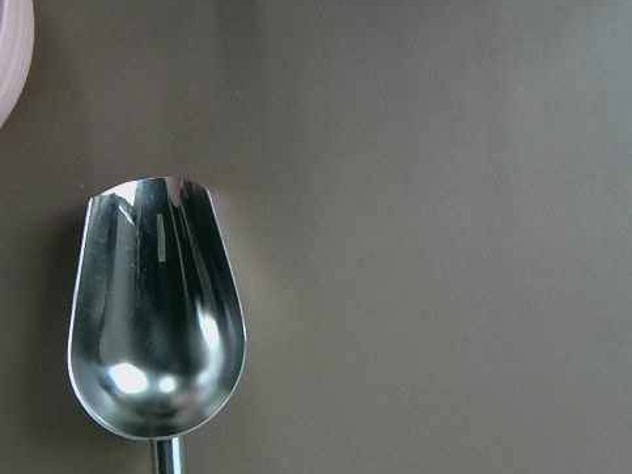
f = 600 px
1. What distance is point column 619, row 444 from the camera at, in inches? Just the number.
14.4
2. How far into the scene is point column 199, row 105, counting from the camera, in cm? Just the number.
36.9
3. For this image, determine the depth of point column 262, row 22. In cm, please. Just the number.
36.9
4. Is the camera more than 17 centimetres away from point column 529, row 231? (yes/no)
Yes
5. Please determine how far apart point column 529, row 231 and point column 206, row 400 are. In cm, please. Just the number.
21.5
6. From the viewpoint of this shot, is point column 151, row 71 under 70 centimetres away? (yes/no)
Yes
